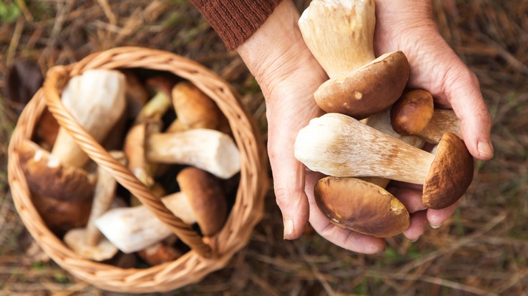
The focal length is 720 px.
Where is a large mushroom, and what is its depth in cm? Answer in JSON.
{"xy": [385, 158], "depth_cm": 52.7}
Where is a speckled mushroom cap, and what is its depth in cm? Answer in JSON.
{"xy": [361, 207], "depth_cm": 50.6}
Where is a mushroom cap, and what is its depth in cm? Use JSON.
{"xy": [365, 87], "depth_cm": 50.4}
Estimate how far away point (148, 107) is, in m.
0.717
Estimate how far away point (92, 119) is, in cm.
66.4
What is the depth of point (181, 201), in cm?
66.7
